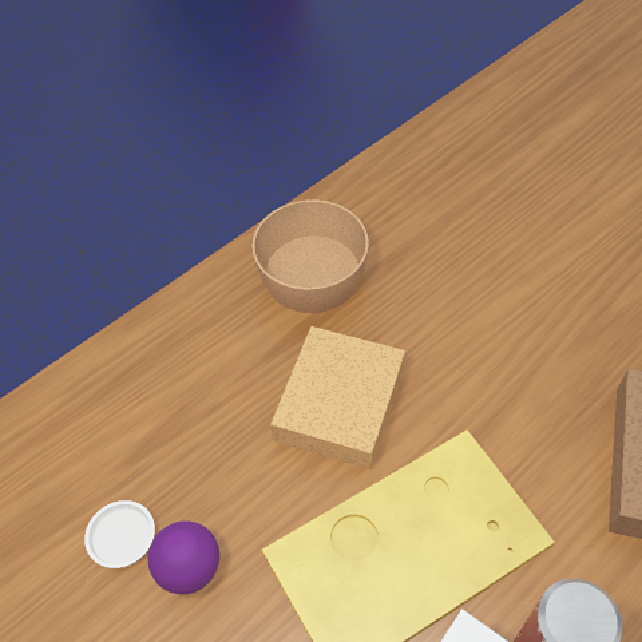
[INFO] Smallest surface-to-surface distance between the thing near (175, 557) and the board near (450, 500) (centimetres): 3.5
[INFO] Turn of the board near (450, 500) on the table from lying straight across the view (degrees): 30
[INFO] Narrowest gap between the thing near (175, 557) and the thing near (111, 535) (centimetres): 1.3
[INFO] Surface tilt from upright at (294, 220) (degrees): 8
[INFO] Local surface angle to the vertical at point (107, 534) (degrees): 90
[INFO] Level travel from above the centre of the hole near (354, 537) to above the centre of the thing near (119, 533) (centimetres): 19.7
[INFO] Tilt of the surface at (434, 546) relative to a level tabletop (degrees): 0
